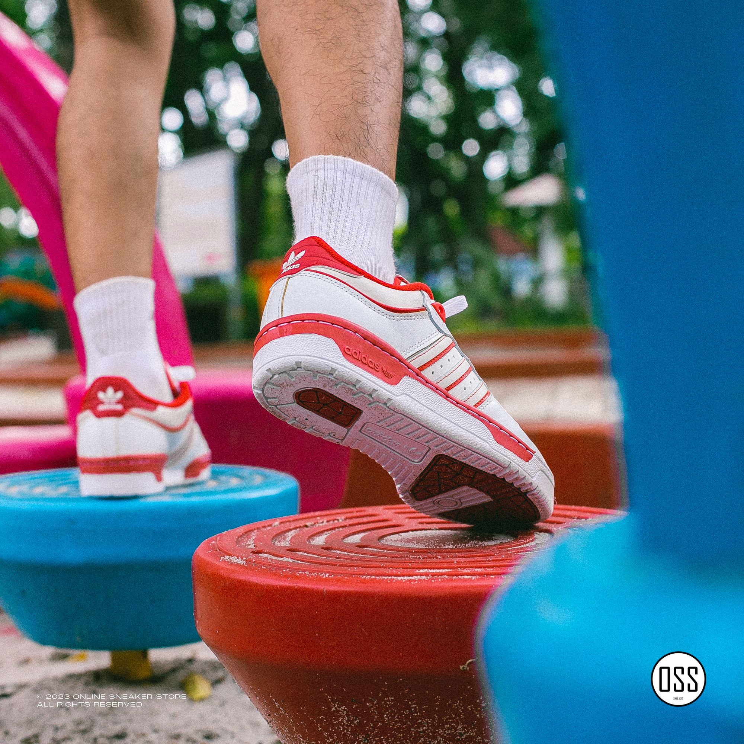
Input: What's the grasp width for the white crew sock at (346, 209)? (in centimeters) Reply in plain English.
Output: I'd estimate 8.6 cm.
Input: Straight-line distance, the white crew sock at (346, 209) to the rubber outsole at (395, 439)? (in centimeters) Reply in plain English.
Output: About 18.2 cm, straight-line.
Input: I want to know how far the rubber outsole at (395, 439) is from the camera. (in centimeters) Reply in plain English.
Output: Around 101.7 cm.
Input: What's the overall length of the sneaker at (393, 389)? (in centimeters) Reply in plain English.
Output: I'd guess 27.4 cm.
